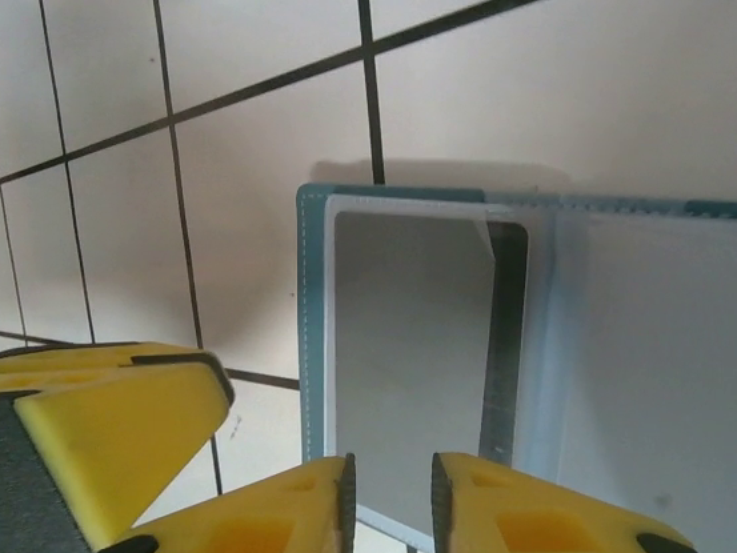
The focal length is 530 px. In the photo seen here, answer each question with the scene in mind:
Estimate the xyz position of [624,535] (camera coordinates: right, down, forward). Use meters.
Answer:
(0.030, 0.031, 0.061)

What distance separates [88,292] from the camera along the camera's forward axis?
27.6 cm

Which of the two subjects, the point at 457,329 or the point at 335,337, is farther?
the point at 335,337

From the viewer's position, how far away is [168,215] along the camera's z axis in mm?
218

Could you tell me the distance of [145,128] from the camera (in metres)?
0.220

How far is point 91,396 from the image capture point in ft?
0.348

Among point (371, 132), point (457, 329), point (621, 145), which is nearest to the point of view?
point (621, 145)

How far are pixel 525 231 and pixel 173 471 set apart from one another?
0.095 metres

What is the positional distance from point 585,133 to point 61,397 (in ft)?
0.392

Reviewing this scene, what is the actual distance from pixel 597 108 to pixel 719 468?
0.251 ft

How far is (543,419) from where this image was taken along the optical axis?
11.8 cm

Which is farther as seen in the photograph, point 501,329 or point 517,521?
point 501,329

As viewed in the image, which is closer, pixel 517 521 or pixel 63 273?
pixel 517 521

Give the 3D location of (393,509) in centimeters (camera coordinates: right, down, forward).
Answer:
(0.7, 6.7, 14.8)

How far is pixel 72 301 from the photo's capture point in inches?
11.40

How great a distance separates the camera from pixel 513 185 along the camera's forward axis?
0.407 ft

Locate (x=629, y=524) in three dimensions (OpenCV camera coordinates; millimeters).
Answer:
(32, 31, 63)

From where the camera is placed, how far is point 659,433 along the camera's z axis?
0.106 m

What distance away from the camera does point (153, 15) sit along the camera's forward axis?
0.206 m

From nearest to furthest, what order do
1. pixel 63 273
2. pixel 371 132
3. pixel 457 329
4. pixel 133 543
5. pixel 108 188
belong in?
1. pixel 133 543
2. pixel 457 329
3. pixel 371 132
4. pixel 108 188
5. pixel 63 273

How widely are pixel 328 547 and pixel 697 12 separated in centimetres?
11.2

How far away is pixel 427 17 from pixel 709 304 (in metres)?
0.093
